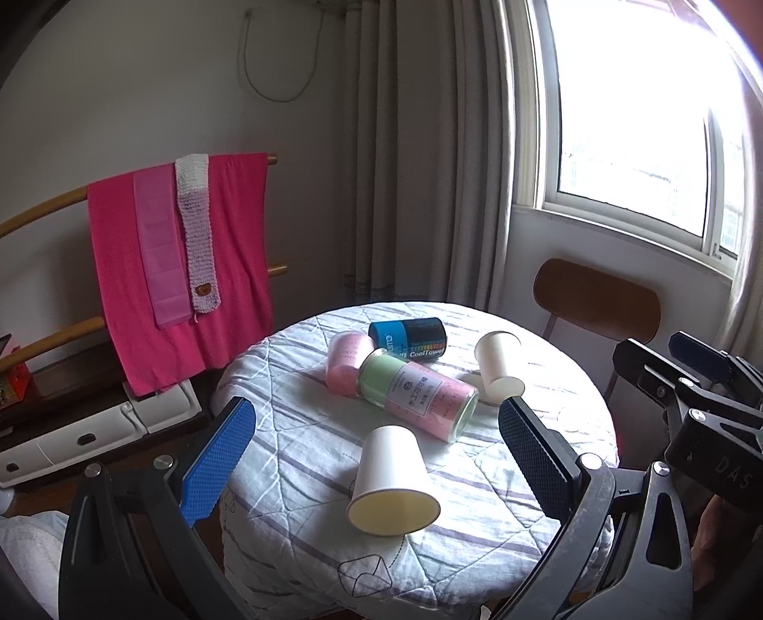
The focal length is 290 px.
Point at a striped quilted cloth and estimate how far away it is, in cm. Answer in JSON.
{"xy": [296, 477], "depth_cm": 24.7}
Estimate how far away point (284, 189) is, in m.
1.31
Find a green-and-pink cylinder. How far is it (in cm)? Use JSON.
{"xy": [419, 393], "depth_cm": 29.5}
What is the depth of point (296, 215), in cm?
139.2
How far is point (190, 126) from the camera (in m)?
0.89
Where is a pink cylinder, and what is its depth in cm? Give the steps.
Position in the image: (345, 362)
Opposite edges: (336, 394), (357, 331)
Span in pixels = √((357 - 336)² + (394 - 331)²) = 66 px
Real span ≈ 8.6 cm
Depth = focal length · real span / span in pixels = 290 · 8.6 / 66 = 37.8 cm
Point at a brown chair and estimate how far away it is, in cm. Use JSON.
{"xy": [596, 300], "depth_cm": 68.9}
